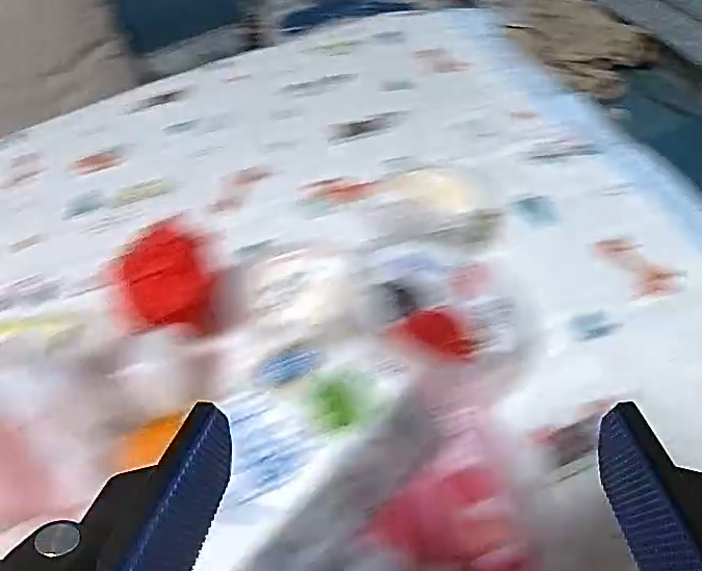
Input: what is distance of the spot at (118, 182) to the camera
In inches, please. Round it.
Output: Maybe 18 in.
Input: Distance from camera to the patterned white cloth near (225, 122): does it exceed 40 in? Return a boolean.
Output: False
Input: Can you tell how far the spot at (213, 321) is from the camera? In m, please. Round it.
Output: Depth: 0.31 m.
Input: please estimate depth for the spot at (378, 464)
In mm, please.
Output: I'd estimate 213 mm.
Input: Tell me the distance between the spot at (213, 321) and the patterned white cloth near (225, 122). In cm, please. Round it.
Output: That's roughly 25 cm.
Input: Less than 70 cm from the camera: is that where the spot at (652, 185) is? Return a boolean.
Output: True
